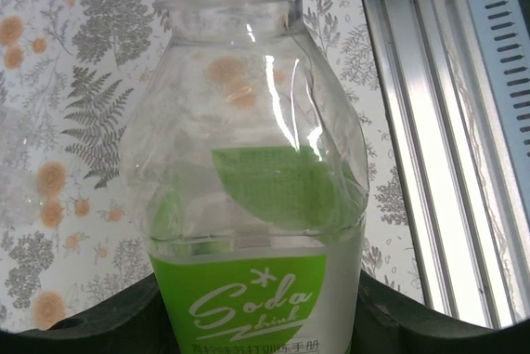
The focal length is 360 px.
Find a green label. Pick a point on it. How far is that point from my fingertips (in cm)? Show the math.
Where the fingertips would meet: pixel (265, 256), depth ≈ 14.9 cm
Green label: pixel (231, 308), depth ≈ 8.3 cm
Forward = object depth - fingertip depth = 8.3 - 14.9 = -6.6 cm
Right of the fingertips ≈ -0.8 cm
Down from the fingertips ≈ 0.4 cm
Straight-line distance = √(forward² + right² + down²) = √((-6.6)² + (-0.8)² + 0.4²) = 6.7 cm
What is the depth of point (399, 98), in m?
0.340
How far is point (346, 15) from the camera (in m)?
0.363
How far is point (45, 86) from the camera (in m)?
0.435
